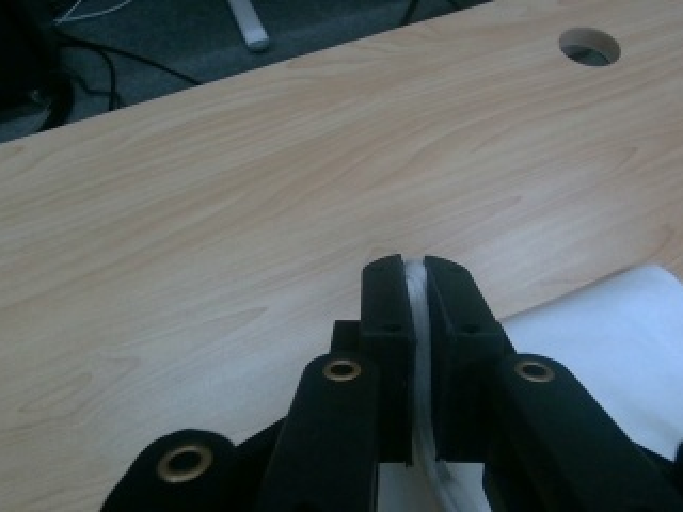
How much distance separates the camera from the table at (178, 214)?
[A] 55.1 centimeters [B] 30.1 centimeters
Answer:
B
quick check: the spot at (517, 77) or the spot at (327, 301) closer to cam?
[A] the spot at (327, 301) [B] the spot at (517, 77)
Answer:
A
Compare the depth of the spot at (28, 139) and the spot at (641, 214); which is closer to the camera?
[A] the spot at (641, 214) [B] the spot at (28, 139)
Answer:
A
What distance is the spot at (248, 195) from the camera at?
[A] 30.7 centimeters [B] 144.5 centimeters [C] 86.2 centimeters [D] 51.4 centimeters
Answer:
A
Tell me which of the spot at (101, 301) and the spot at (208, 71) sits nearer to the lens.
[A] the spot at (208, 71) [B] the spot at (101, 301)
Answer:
B
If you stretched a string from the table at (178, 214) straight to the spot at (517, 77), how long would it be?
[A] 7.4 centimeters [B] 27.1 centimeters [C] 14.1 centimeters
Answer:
B
